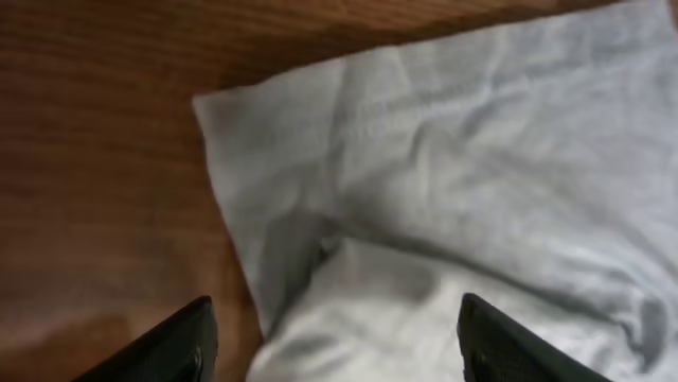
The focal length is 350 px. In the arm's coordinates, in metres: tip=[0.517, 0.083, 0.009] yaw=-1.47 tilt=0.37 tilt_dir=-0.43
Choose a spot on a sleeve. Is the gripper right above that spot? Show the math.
Sleeve: at (317, 138)
Where the gripper would land: (327, 292)
Error right in the image: about -0.003 m
Error up in the image: about 0.048 m
Image right, in the arm's axes = (cos(yaw), sin(yaw)) = (cos(-1.47), sin(-1.47)) = (0.101, -0.995)
Image up, in the arm's axes = (-sin(yaw), cos(yaw)) = (0.995, 0.101)
Move = error right * image right + error up * image up = -0.003 * (0.101, -0.995) + 0.048 * (0.995, 0.101) = (0.047, 0.008) m
New position = tip + move = (0.517, 0.083) + (0.047, 0.008) = (0.564, 0.091) m
Length of the move = sqrt(0.047^2 + 0.008^2) = 0.048 m
Lined up (within 0.02 m)? 0.048 >= 0.02, so no
